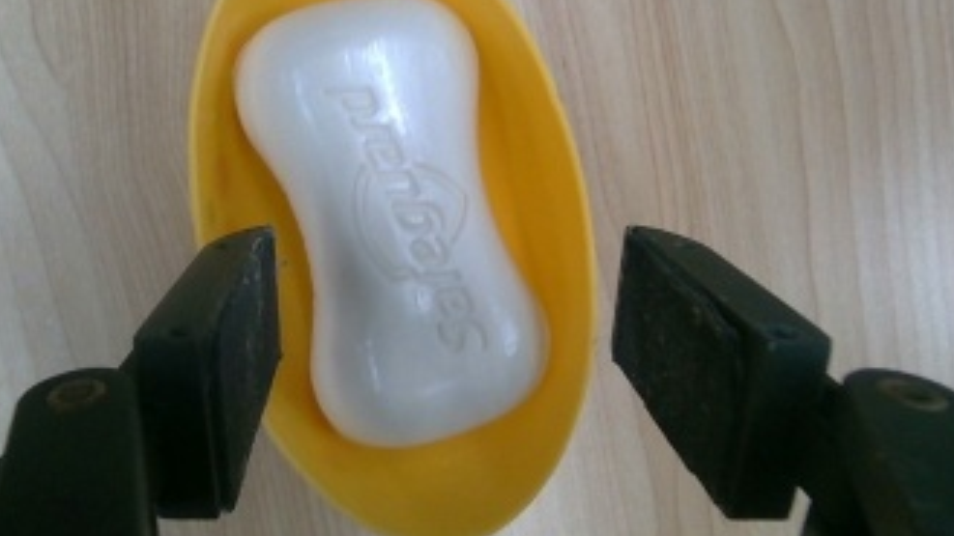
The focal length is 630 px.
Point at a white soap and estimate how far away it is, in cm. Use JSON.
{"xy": [395, 210], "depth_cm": 12.3}
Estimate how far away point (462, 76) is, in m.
0.129
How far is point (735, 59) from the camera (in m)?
0.186
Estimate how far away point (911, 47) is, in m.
0.190
